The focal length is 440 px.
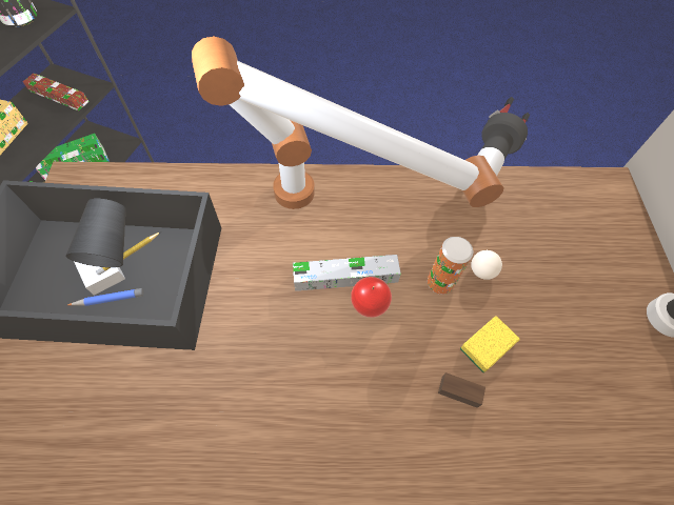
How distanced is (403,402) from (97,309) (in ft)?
1.903

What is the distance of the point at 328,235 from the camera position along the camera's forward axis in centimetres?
91.7

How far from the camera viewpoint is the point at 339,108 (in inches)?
28.02

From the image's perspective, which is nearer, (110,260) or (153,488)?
(153,488)

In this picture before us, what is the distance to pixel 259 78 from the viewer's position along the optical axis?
0.661m

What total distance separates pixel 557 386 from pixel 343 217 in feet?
1.674

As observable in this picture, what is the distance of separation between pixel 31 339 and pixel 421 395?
0.694 metres

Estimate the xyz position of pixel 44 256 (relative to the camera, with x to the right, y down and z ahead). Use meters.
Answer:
(-0.575, 0.007, 0.873)

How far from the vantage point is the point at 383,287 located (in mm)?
790

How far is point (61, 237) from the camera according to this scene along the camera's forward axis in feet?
2.937

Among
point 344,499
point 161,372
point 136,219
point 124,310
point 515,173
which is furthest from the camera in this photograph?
point 515,173

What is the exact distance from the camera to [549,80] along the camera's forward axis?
2162 millimetres

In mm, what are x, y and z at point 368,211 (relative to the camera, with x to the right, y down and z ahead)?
(66, -87, 948)

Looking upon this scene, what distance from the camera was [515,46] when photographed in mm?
2286

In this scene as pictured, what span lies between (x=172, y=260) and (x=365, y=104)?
1439 millimetres

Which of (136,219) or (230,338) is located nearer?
(230,338)

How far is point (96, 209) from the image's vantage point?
76.4 cm
